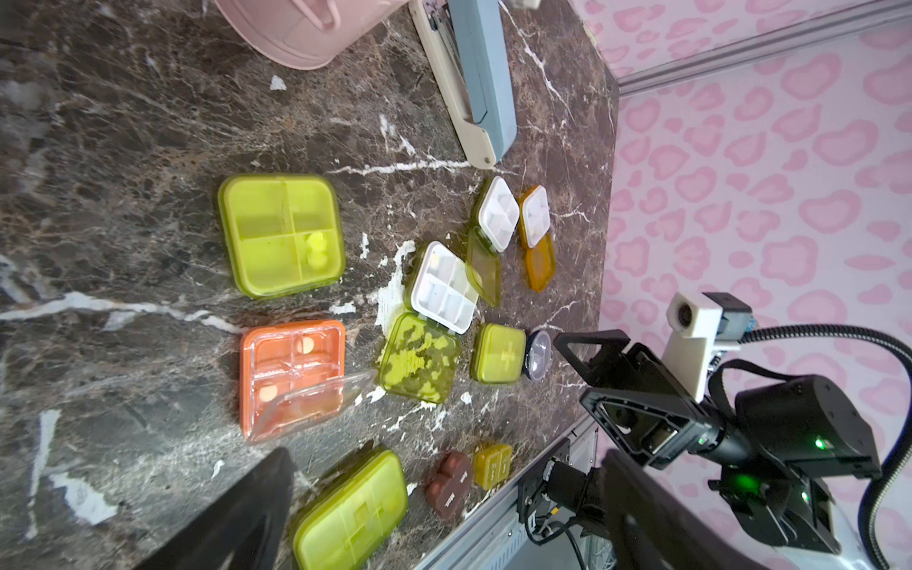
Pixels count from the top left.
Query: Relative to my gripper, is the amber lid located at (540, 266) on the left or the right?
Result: Right
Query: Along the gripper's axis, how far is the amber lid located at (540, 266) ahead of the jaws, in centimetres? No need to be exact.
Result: 38 centimetres
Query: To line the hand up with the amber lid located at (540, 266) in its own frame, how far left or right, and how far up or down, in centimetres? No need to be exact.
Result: 15 centimetres right, then 11 centimetres down
